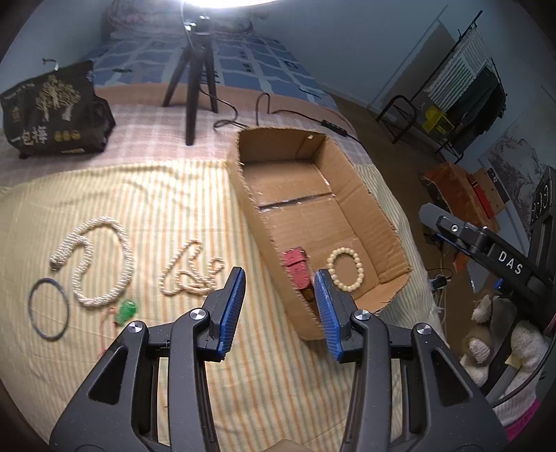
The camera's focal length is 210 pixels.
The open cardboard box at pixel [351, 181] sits 31.0 cm from the camera.
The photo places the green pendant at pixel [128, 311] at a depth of 15.7 cm.
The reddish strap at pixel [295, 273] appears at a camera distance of 19.1 cm.
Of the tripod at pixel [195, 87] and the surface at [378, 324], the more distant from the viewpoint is the tripod at pixel [195, 87].
